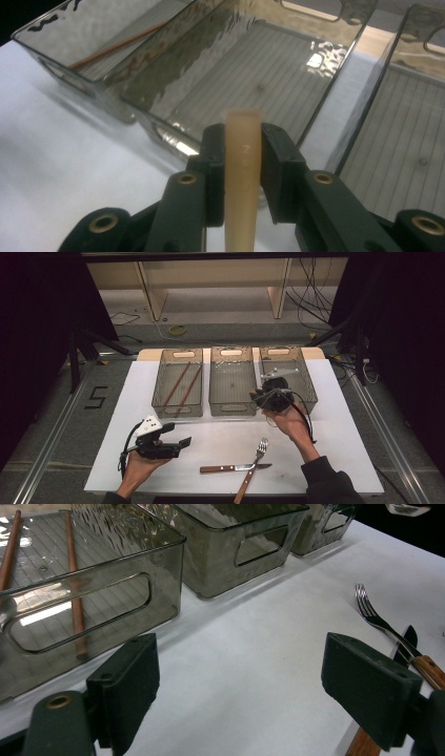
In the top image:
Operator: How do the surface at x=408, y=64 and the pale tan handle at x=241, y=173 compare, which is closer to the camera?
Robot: The pale tan handle at x=241, y=173
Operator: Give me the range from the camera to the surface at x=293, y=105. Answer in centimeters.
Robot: 27.0 cm
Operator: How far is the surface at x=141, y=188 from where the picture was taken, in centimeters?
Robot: 23.1 cm
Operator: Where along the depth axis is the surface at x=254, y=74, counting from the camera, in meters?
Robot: 0.301 m
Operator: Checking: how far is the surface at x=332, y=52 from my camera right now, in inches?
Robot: 12.3 in
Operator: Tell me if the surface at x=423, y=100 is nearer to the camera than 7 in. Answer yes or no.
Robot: No
